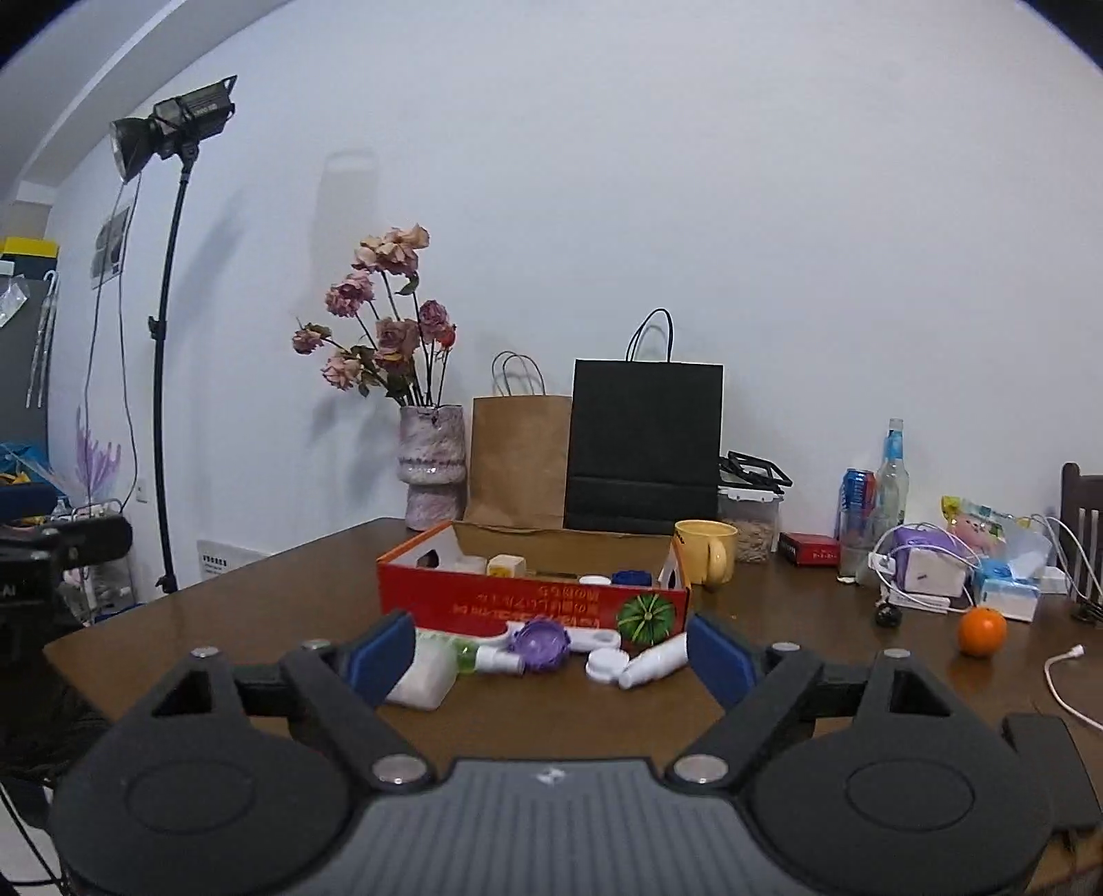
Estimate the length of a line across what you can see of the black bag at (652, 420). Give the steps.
True size ≈ 25.1 cm
Edge pixels: (572, 417), (720, 424)
Size in pixels = √((720 - 572)² + (424 - 417)²) = 148 px
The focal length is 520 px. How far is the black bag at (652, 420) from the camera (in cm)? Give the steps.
Depth = focal length · true size / size in pixels = 520 · 25.1 / 148 = 88.2 cm
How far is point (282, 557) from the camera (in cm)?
75.2
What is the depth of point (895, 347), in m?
0.79
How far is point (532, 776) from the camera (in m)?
0.06
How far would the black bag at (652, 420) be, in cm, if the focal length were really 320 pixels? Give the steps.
Depth = focal length · true size / size in pixels = 320 · 25.1 / 148 = 54.3 cm
